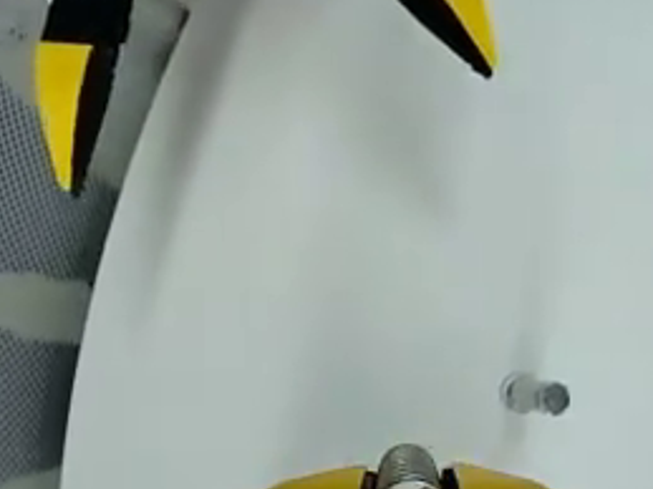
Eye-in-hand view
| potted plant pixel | Not in view. |
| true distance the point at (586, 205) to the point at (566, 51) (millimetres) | 87 |
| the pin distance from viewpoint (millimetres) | 168 |
